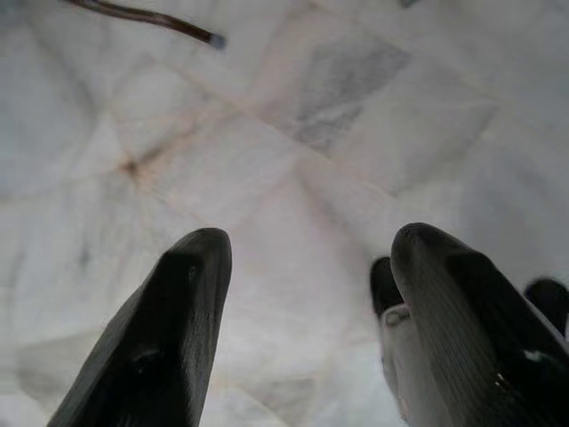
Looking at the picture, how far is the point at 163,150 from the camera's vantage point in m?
0.778

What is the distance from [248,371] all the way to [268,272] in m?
0.191

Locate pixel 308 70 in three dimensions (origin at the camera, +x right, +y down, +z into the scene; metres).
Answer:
(0.041, -0.286, 0.725)

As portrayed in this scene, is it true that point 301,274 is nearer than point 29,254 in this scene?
Yes

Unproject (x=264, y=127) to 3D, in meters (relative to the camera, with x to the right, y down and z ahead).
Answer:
(-0.047, -0.172, 0.726)

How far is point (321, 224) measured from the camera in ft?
2.251

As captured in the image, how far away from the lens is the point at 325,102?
708 mm

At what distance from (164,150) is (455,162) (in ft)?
1.925

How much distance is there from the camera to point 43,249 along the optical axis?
2.709 feet

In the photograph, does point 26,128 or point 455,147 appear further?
point 26,128

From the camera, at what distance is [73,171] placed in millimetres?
830

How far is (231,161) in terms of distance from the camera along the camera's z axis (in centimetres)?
73.1

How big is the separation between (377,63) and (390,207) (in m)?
0.287

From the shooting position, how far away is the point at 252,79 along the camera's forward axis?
0.750 metres

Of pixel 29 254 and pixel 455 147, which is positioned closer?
pixel 455 147

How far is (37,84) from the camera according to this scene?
0.858m

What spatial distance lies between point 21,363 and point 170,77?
73.0 centimetres

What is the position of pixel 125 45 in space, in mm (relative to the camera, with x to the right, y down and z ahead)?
(-373, -386, 829)

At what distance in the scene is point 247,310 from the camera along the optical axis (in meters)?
0.695

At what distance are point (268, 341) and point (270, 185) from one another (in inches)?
11.69

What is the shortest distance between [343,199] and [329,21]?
371 millimetres
